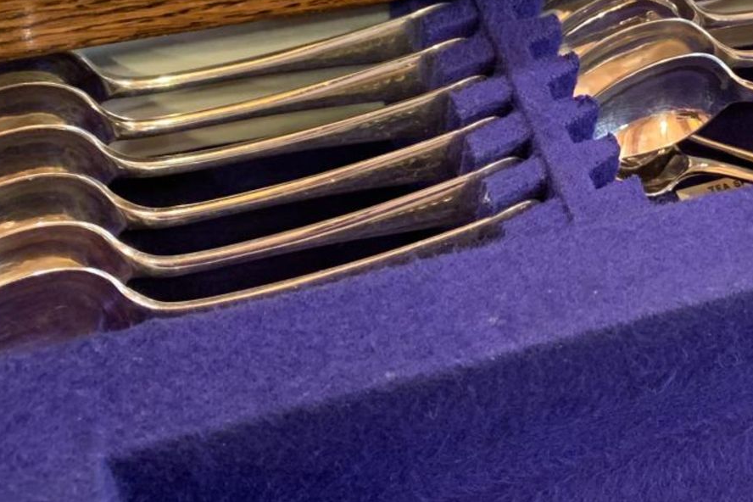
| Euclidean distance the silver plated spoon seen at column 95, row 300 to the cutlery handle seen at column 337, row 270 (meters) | 0.062 |
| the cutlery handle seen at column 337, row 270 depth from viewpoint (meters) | 0.474 |
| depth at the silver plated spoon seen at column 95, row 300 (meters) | 0.475 |
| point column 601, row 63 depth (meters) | 0.545 |
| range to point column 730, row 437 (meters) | 0.498 |
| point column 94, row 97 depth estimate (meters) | 0.522 |
